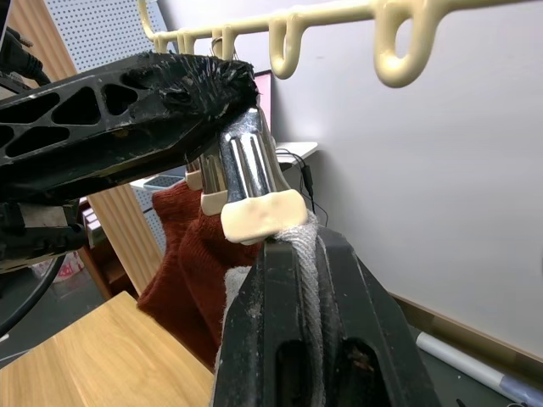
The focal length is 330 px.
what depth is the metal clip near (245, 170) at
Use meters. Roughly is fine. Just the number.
0.09

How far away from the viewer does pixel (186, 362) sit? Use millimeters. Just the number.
346

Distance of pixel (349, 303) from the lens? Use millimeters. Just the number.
65

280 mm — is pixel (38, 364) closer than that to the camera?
no

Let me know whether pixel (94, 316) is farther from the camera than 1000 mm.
no

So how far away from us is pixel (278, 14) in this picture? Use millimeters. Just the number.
105

